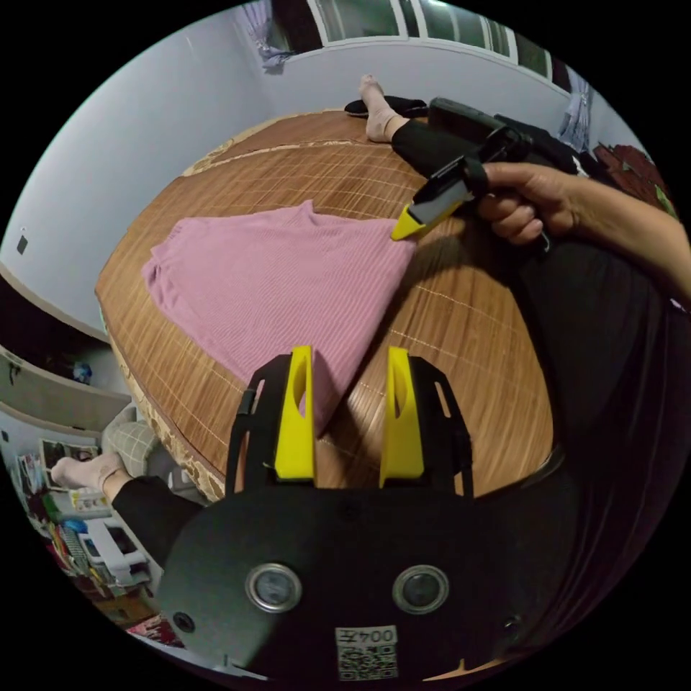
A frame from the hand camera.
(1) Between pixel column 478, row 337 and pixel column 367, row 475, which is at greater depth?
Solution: pixel column 478, row 337
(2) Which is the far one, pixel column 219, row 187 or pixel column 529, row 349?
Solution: pixel column 219, row 187
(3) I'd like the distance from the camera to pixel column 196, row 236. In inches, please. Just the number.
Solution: 13.5
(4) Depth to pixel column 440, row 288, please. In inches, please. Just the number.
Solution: 10.0
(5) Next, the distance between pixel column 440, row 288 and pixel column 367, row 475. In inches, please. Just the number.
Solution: 9.9
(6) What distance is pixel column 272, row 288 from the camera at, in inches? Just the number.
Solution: 10.0
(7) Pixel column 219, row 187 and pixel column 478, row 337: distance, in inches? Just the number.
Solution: 33.4
